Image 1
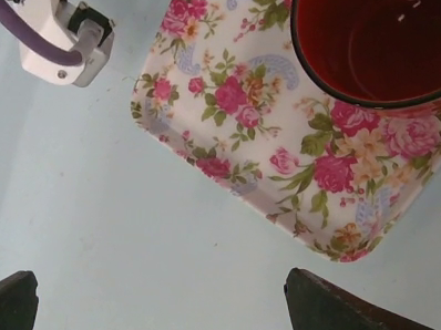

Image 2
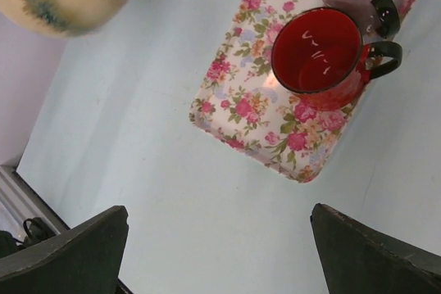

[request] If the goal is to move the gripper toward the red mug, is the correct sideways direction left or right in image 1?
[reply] right
